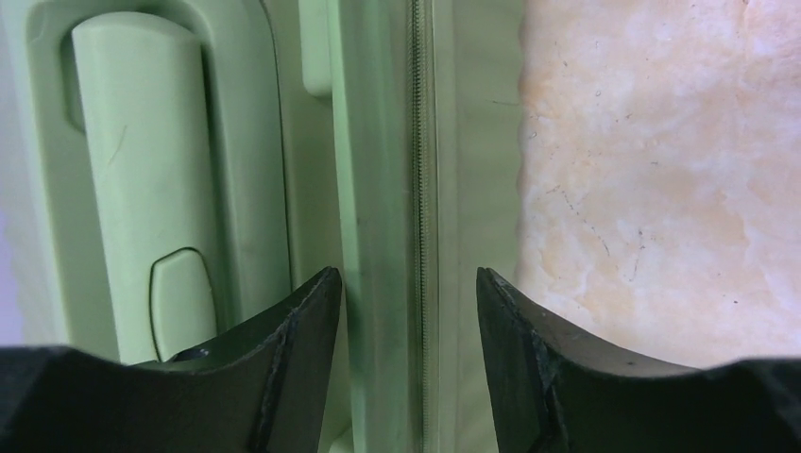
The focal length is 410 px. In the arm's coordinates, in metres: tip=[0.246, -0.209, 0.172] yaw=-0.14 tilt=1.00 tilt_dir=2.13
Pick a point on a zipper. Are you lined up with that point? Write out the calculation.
Zipper: pixel (421, 79)
Where the gripper would land if lowered vertically: (407, 279)
Offset right in the picture: about -0.006 m, ignoring height (the point only appears right of the landing spot because of the viewpoint)
Offset up in the picture: about 0.073 m
Picture right, in the arm's axes = (cos(yaw), sin(yaw)) = (cos(-0.14), sin(-0.14)) = (0.990, -0.140)
Picture up, in the arm's axes = (-sin(yaw), cos(yaw)) = (0.140, 0.990)
Move = offset right * picture right + offset up * picture up = -0.006 * (0.990, -0.140) + 0.073 * (0.140, 0.990) = (0.004, 0.073) m
Target = tip + move = (0.246, -0.209) + (0.004, 0.073) = (0.250, -0.136) m
Distance to move = sqrt(0.004^2 + 0.073^2) = 0.073 m
Lined up (within 0.02 m)? 0.073 >= 0.02, so no
